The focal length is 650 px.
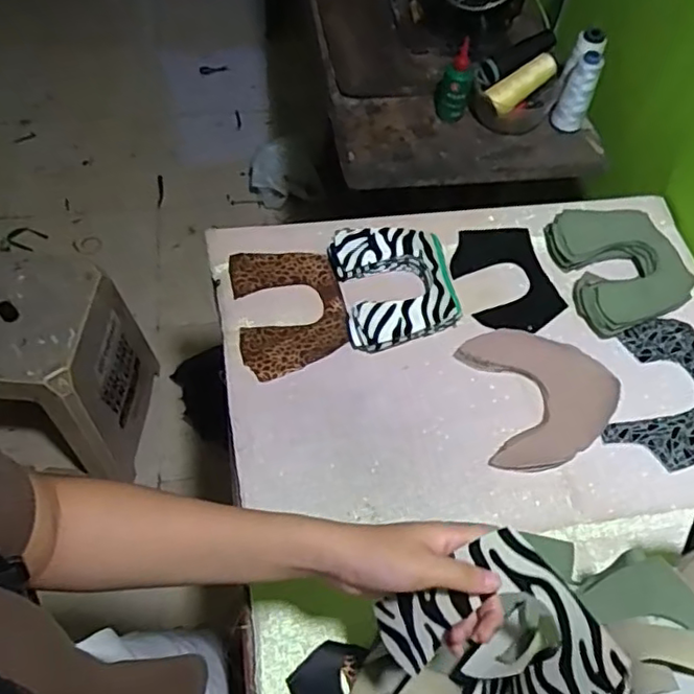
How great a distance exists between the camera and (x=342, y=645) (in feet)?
1.846

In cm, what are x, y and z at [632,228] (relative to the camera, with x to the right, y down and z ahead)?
(35.3, -14.6, 80.6)

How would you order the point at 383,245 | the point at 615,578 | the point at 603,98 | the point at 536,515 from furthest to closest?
the point at 603,98 > the point at 383,245 > the point at 536,515 > the point at 615,578

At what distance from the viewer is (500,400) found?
709 millimetres

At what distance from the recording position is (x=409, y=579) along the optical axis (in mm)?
412

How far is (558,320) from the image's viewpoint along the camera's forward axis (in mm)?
770

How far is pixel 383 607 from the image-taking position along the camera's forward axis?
18.10 inches

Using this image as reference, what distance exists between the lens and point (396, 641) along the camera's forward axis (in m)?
0.452

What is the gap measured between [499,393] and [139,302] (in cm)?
113.3

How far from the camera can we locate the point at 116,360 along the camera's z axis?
123.8 centimetres

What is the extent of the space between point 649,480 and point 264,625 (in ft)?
1.347

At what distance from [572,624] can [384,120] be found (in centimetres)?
73.9

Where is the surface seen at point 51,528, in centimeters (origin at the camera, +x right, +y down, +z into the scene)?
(-17.9, 11.0, 39.5)

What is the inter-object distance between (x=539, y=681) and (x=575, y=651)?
44 millimetres

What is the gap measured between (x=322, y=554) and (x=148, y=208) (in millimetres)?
1666

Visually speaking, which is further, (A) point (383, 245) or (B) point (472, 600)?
(A) point (383, 245)

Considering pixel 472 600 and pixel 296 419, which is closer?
pixel 472 600

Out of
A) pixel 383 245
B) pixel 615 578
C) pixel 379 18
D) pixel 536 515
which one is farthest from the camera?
pixel 379 18

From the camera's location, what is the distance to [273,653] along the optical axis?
1.837ft

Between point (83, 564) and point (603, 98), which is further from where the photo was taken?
point (603, 98)

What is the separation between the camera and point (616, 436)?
69.2cm

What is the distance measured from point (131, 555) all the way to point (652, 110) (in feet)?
2.824

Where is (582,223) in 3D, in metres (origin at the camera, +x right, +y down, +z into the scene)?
(0.292, -0.153, 0.809)
